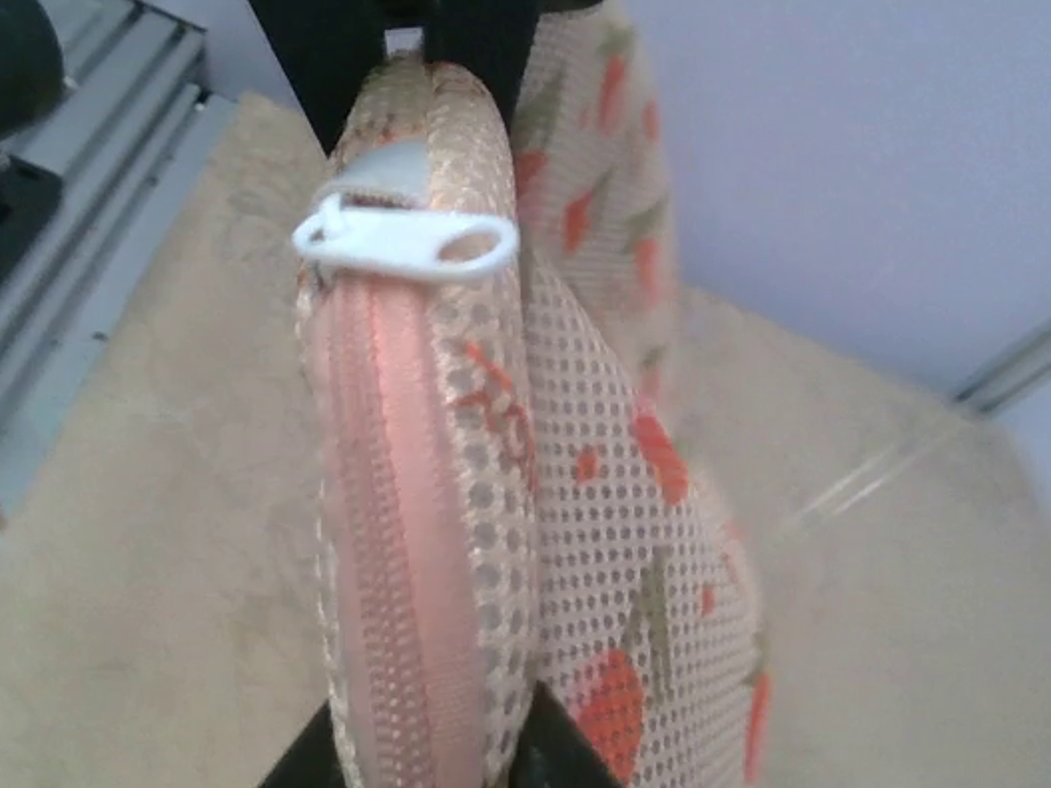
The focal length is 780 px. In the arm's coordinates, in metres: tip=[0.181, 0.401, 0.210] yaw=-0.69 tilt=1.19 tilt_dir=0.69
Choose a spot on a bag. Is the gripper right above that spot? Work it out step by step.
Bag: pixel (523, 533)
Going straight down, the gripper lands at: (438, 726)
Gap right in the image ~ -0.002 m
Gap up in the image ~ 0.012 m
Image right, in the arm's axes = (cos(yaw), sin(yaw)) = (cos(-0.69), sin(-0.69)) = (0.771, -0.637)
Image up, in the arm's axes = (-sin(yaw), cos(yaw)) = (0.637, 0.771)
Move = gap right * image right + gap up * image up = -0.002 * (0.771, -0.637) + 0.012 * (0.637, 0.771) = (0.006, 0.011) m
Target = tip + move = (0.181, 0.401) + (0.006, 0.011) = (0.187, 0.412) m
Length of the move = sqrt(0.006**2 + 0.011**2) = 0.013 m
Lined up (within 0.02 m)? 0.013 < 0.02, so yes
